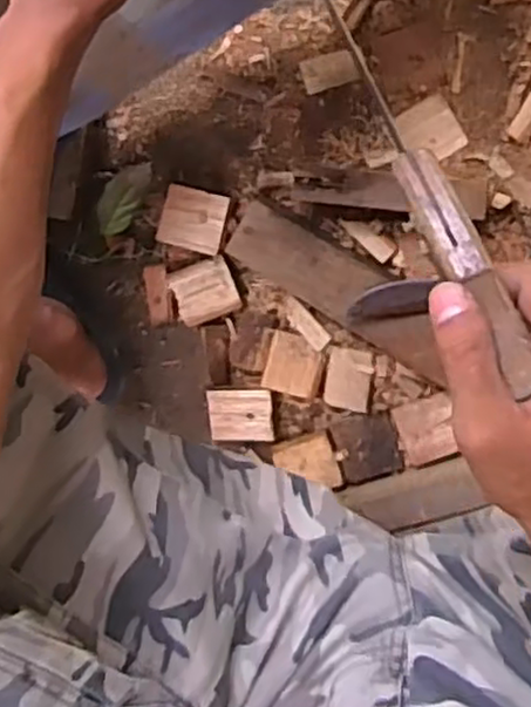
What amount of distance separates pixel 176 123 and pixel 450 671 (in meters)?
0.56

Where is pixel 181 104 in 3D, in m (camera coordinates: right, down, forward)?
(-0.085, -0.250, 0.783)

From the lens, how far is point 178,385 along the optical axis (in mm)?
885

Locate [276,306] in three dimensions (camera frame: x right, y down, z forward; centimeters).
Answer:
(1.1, -5.0, 82.6)

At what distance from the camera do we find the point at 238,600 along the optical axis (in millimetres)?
486

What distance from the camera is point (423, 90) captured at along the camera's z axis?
75.3 centimetres

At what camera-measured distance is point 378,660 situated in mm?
448

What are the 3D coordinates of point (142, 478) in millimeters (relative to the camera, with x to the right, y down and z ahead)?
(-73, 73, 494)

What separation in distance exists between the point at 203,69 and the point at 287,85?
85mm

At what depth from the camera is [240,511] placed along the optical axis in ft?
1.75

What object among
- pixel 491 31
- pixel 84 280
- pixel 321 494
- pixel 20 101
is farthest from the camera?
pixel 84 280

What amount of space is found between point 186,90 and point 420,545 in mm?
491

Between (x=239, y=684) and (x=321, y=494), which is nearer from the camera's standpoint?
(x=239, y=684)

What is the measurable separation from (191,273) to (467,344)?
53.7 centimetres

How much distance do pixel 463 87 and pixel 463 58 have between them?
2.8 cm

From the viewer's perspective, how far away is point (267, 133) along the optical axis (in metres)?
0.78

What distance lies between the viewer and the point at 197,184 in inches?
31.17

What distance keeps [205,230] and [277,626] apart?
1.363 ft

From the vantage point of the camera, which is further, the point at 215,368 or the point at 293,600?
the point at 215,368

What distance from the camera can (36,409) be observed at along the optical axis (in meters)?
0.43

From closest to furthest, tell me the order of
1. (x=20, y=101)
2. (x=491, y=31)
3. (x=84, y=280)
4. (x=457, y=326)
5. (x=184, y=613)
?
(x=457, y=326) < (x=20, y=101) < (x=184, y=613) < (x=491, y=31) < (x=84, y=280)

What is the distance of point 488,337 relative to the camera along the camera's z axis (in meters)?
0.32
